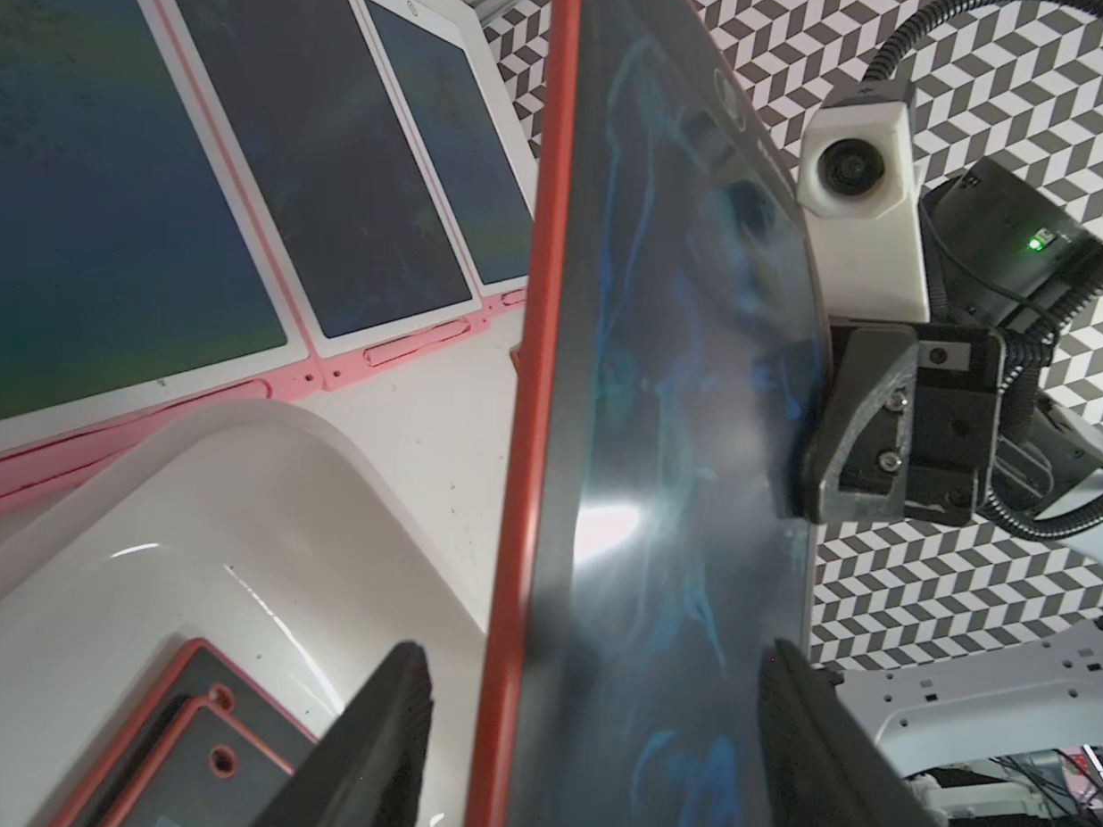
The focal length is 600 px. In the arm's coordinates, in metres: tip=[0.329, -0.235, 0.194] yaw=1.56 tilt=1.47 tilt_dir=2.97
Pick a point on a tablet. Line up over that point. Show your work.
Tablet: pixel (669, 136)
Going straight down, the gripper lands: below the picture
Error right in the picture ≈ -0.032 m
Error up in the picture ≈ 0.077 m
Picture right, in the arm's axes = (cos(yaw), sin(yaw)) = (cos(1.56), sin(1.56)) = (0.011, 1.000)
Picture up, in the arm's axes = (-sin(yaw), cos(yaw)) = (-1.000, 0.011)
Move = error right · picture right + error up · picture up = -0.032 · (0.011, 1.000) + 0.077 · (-1.000, 0.011) = (-0.077, -0.031) m
Target = tip + move = (0.329, -0.235) + (-0.077, -0.031) = (0.252, -0.266) m
Length of the move = √((-0.077)² + (-0.031)²) = 0.083 m
Lined up already (within 0.02 m)? 0.083 ≥ 0.02, so no
